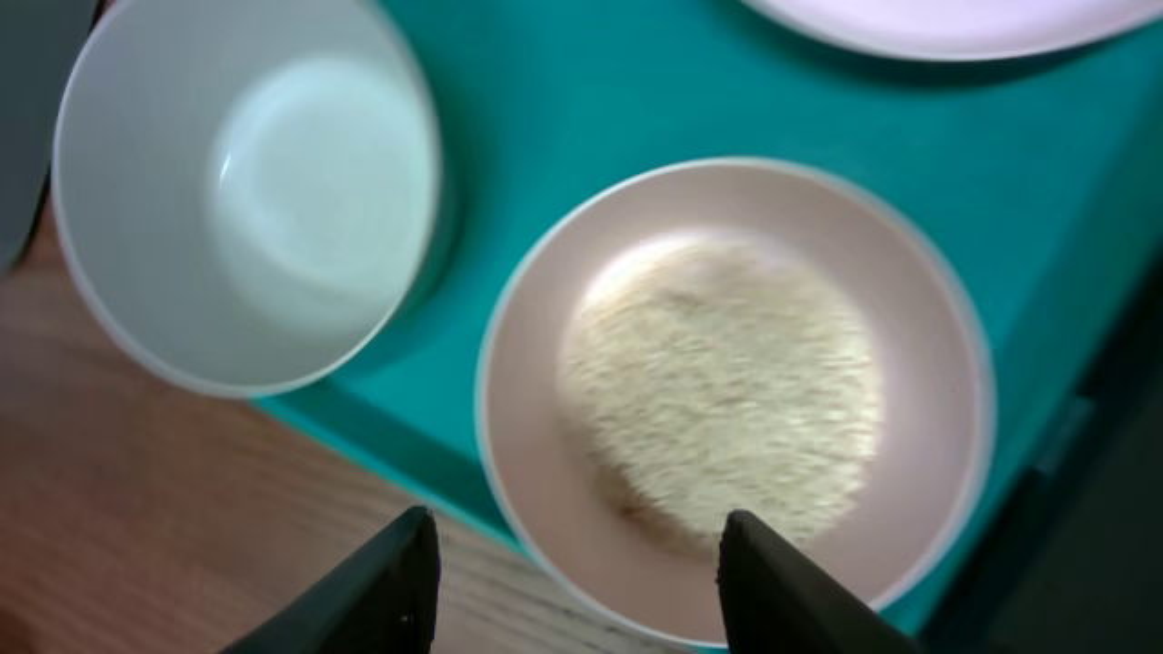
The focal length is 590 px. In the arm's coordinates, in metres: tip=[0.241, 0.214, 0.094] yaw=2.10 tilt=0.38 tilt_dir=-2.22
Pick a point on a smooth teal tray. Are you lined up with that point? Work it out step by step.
Smooth teal tray: at (595, 89)
Going straight down, the gripper lands at: (619, 415)
Offset right in the image ≈ -0.011 m
Offset up in the image ≈ 0.102 m
Image right, in the arm's axes = (cos(yaw), sin(yaw)) = (cos(2.10), sin(2.10)) = (-0.505, 0.863)
Image up, in the arm's axes = (-sin(yaw), cos(yaw)) = (-0.863, -0.505)
Move = offset right × image right + offset up × image up = -0.011 × (-0.505, 0.863) + 0.102 × (-0.863, -0.505) = (-0.082, -0.061) m
New position = tip + move = (0.241, 0.214) + (-0.082, -0.061) = (0.159, 0.153) m
Distance to move = √((-0.082)² + (-0.061)²) = 0.102 m
Lined up (within 0.02 m)? 0.102 ≥ 0.02, so no
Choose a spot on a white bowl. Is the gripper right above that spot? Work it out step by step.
White bowl: at (248, 146)
Going straight down, the gripper lands at: (619, 415)
Offset right in the image ≈ -0.133 m
Offset up in the image ≈ 0.087 m
Image right, in the arm's axes = (cos(yaw), sin(yaw)) = (cos(2.10), sin(2.10)) = (-0.505, 0.863)
Image up, in the arm's axes = (-sin(yaw), cos(yaw)) = (-0.863, -0.505)
Move = offset right × image right + offset up × image up = -0.133 × (-0.505, 0.863) + 0.087 × (-0.863, -0.505) = (-0.008, -0.159) m
New position = tip + move = (0.241, 0.214) + (-0.008, -0.159) = (0.233, 0.055) m
Distance to move = √((-0.008)² + (-0.159)²) = 0.159 m
Lined up (within 0.02 m)? 0.159 ≥ 0.02, so no
